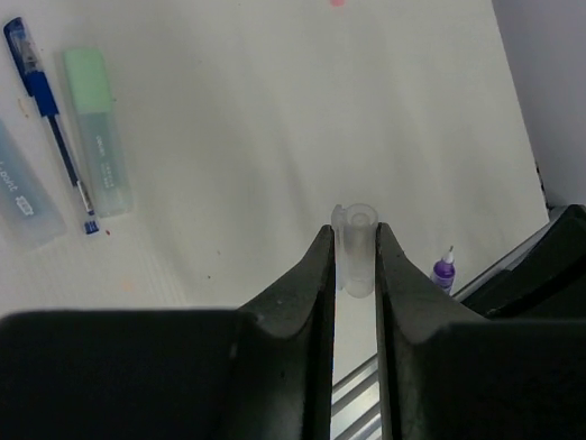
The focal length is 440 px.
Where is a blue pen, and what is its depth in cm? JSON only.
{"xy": [19, 39], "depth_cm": 28.8}
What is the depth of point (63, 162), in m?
0.297
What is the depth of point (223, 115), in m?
0.372
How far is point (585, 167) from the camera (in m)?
0.678
